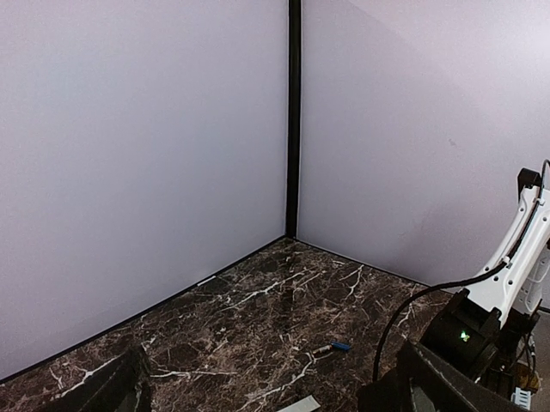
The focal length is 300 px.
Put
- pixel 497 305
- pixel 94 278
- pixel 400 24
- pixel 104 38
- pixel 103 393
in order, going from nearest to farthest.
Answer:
1. pixel 103 393
2. pixel 497 305
3. pixel 104 38
4. pixel 94 278
5. pixel 400 24

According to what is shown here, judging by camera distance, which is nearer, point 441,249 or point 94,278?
point 94,278

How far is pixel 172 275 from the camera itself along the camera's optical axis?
72.1cm

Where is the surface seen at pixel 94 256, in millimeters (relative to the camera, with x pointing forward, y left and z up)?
(545, 366, -104)

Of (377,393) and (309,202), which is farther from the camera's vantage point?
(309,202)

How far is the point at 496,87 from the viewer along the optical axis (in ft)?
1.74

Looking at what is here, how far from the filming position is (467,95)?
58.8 centimetres

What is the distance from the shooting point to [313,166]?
97.5 centimetres

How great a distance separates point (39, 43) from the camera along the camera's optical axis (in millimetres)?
354

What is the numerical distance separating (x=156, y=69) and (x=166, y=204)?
309 mm

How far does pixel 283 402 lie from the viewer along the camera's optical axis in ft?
1.42

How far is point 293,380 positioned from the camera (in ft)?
1.56

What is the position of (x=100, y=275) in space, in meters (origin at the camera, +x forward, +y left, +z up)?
(0.560, 0.365, -0.148)

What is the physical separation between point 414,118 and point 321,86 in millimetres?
309

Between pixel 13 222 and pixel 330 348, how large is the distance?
666mm

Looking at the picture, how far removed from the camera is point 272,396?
444mm

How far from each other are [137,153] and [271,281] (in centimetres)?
47.1
